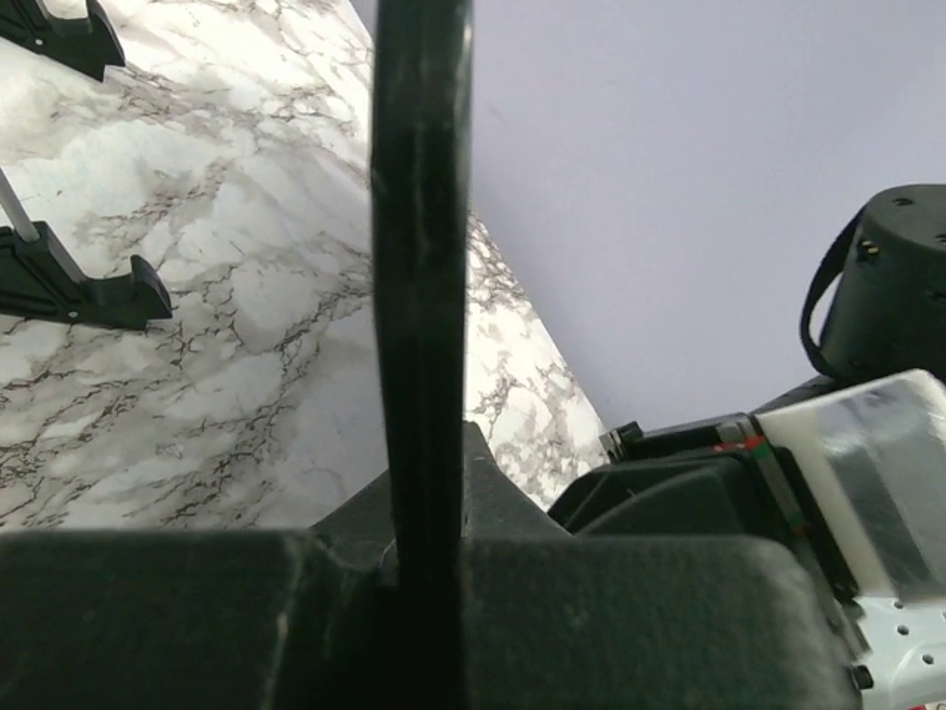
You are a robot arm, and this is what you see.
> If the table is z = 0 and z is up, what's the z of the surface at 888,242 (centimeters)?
25.6
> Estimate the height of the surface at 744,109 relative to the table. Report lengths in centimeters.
29.1
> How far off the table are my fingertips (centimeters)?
13.7
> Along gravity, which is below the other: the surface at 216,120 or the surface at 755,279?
surface at 216,120
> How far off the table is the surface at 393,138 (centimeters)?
19.7
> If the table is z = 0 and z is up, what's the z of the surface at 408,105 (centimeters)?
20.0
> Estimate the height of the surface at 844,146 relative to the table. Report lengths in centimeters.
34.7
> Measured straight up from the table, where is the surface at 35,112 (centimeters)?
0.0
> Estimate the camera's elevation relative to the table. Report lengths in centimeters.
21.6
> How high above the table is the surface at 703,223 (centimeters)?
20.3
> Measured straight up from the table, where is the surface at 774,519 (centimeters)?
18.8
